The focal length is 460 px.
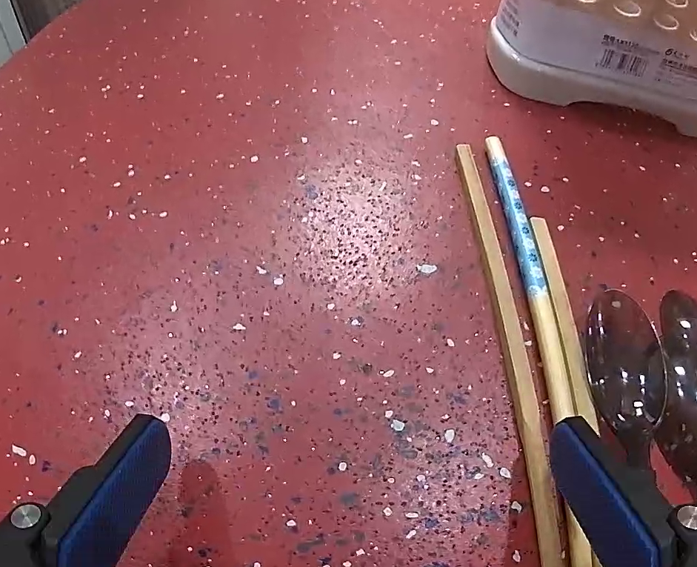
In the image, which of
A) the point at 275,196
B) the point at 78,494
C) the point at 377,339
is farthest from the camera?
the point at 275,196

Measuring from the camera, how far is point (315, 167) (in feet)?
0.550

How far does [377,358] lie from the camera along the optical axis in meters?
0.131

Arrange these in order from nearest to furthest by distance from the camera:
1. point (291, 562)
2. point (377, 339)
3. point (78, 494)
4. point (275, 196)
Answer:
point (78, 494) → point (291, 562) → point (377, 339) → point (275, 196)

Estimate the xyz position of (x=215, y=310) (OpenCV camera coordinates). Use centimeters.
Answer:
(-4.1, 0.9, 13.9)

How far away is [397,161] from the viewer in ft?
0.555

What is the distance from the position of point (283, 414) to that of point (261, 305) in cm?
3.5

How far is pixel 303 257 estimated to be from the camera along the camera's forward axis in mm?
148

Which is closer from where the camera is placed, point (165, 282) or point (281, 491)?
point (281, 491)

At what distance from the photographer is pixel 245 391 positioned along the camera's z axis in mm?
126

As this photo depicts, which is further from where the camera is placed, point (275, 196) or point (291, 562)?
point (275, 196)

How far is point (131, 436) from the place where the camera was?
0.093 meters

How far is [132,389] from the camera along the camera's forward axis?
125 mm

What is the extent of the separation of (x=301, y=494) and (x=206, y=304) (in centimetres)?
6.5

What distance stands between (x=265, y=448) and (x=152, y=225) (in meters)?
0.090

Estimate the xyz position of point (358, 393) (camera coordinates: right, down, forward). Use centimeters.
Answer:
(0.3, 3.1, 12.6)

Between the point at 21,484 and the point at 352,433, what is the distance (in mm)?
109

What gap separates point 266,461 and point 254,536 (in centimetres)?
2.1

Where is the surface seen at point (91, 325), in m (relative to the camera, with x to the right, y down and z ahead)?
(-0.086, 0.014, 0.136)

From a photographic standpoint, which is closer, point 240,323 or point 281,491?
point 281,491

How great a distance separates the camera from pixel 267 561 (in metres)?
0.103

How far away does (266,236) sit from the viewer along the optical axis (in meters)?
0.152
